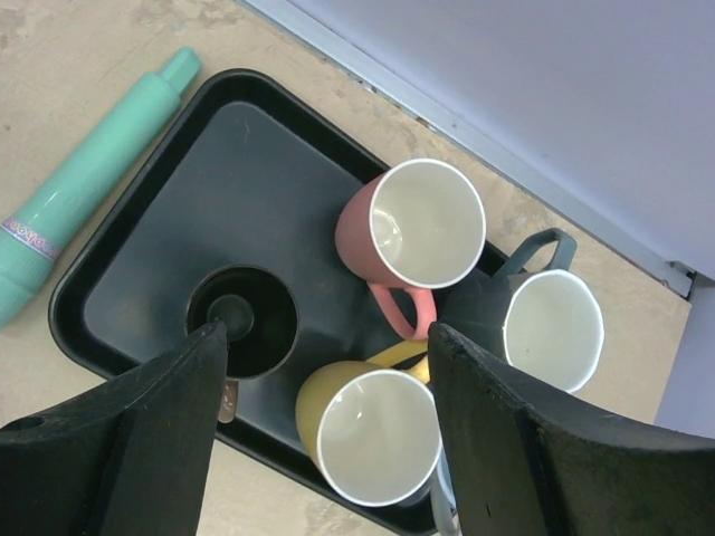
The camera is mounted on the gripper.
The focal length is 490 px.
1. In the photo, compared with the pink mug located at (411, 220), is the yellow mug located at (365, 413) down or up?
Down
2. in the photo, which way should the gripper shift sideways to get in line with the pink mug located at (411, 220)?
Right
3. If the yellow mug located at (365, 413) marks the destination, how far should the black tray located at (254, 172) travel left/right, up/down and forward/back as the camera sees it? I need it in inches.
3.4 inches right; 7.2 inches down; 0.3 inches back
